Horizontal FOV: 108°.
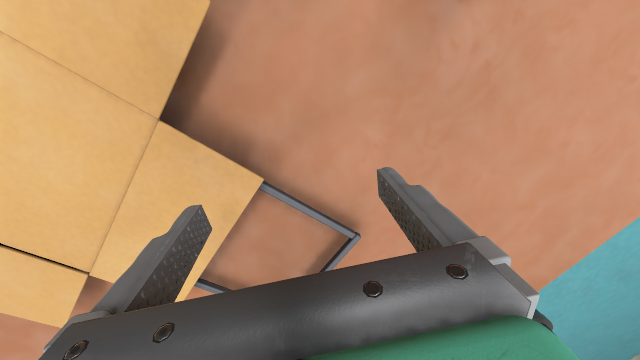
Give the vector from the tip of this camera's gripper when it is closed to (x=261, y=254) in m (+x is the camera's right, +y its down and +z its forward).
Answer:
(-0.052, 0.076, 0.129)

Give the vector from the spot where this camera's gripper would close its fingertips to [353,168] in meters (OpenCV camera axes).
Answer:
(0.052, -0.025, 0.093)

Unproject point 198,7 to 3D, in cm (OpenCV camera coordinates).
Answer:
(-7.7, -11.0, 14.9)

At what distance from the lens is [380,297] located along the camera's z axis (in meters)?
0.054

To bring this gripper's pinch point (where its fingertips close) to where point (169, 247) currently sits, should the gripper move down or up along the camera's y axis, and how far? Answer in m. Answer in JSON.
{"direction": "down", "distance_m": 0.019}

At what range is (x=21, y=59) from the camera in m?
0.154

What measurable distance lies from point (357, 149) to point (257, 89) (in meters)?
0.109

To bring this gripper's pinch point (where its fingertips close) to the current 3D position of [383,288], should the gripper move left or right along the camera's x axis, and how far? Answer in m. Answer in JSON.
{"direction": "right", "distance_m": 0.033}

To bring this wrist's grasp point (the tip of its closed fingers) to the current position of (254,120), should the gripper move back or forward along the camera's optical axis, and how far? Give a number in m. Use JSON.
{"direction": "forward", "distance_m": 0.063}

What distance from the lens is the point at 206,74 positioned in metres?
0.195

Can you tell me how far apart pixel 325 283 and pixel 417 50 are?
216mm

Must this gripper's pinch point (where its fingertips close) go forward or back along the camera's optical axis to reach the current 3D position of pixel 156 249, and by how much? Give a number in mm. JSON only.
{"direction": "back", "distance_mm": 43}

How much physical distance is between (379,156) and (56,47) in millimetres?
255

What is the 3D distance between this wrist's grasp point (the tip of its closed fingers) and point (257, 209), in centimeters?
11.6

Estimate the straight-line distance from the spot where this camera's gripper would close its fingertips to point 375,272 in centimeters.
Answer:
9.7

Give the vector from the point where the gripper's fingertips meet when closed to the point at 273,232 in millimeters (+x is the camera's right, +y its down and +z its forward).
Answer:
(-36, 47, 117)

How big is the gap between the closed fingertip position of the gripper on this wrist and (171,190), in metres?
0.119

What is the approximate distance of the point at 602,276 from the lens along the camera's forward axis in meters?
1.795

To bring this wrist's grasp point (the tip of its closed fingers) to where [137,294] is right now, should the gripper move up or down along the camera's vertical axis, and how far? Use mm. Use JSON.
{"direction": "down", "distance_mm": 30}

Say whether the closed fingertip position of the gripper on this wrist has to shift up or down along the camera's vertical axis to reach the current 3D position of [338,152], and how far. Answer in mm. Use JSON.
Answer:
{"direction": "up", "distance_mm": 40}
